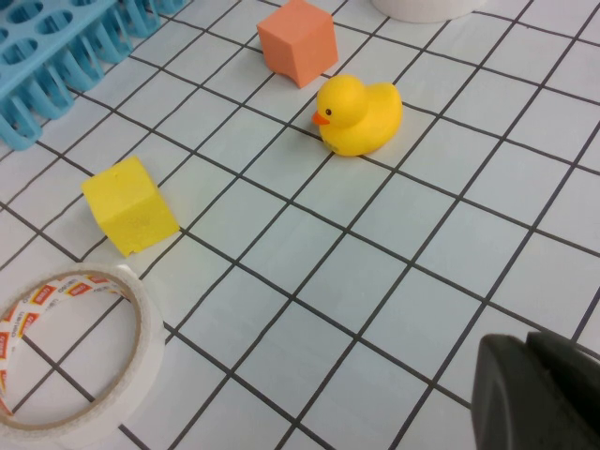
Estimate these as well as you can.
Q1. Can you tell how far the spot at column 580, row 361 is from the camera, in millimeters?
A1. The spot at column 580, row 361 has a depth from the camera of 100 mm.

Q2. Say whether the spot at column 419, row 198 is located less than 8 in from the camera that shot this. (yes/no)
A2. no

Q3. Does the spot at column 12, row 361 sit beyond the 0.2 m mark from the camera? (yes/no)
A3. yes

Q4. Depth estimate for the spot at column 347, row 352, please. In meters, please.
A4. The camera sees the spot at column 347, row 352 at a depth of 0.266 m.

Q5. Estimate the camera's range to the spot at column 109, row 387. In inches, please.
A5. The distance from the camera to the spot at column 109, row 387 is 10.9 in.

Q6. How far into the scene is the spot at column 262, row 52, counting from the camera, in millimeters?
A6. The spot at column 262, row 52 sits 392 mm from the camera.

